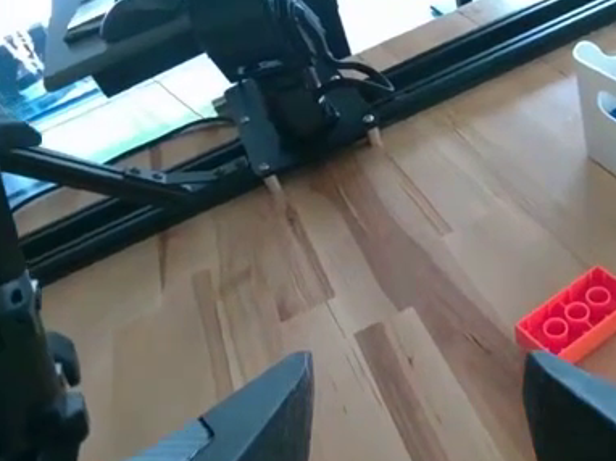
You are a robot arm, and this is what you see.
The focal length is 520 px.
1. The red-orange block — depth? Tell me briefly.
Close to 29.4 centimetres.
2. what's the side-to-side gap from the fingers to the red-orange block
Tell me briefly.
It's 11.1 centimetres right.
